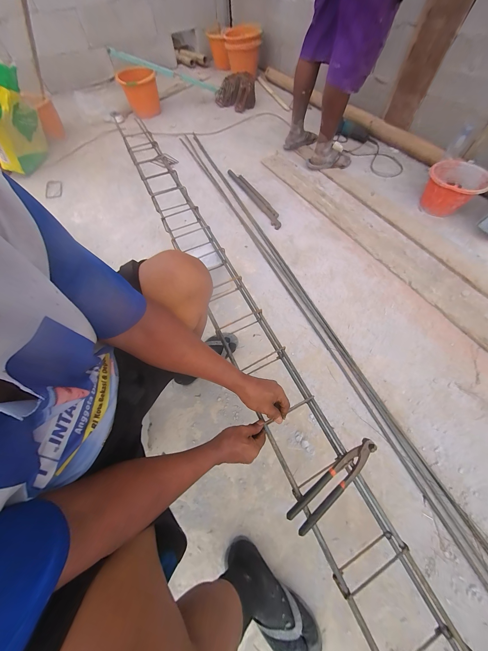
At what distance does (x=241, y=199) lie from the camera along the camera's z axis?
1.28m

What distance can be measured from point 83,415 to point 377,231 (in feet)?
4.34

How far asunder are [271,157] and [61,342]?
5.819 feet

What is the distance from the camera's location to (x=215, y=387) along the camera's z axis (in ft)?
2.41

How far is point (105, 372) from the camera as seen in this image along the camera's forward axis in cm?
32.5

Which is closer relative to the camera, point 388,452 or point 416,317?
point 388,452

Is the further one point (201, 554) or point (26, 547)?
point (201, 554)

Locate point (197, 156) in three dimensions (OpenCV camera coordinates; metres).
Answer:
(-0.339, -1.226, 1.573)

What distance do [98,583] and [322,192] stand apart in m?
1.56

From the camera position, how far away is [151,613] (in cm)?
23.7

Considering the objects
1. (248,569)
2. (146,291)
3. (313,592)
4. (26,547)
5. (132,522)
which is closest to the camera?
(26,547)

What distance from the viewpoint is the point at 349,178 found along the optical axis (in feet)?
4.01

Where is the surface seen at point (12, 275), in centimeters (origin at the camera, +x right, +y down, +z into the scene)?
(-18.9, -4.1, 17.7)

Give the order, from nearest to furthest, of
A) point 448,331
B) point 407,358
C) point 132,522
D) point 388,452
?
point 132,522, point 388,452, point 407,358, point 448,331

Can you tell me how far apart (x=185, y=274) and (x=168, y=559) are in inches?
18.46

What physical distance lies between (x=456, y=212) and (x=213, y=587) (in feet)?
5.49

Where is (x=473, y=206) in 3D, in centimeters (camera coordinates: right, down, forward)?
(109.3, -56.5, 103.2)

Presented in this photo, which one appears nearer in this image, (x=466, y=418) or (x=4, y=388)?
(x=4, y=388)

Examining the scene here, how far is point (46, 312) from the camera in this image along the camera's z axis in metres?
0.21

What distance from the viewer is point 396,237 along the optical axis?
3.472 ft

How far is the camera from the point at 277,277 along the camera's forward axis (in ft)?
3.21

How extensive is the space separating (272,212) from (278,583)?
1.42m

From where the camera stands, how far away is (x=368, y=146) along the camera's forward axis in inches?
58.62
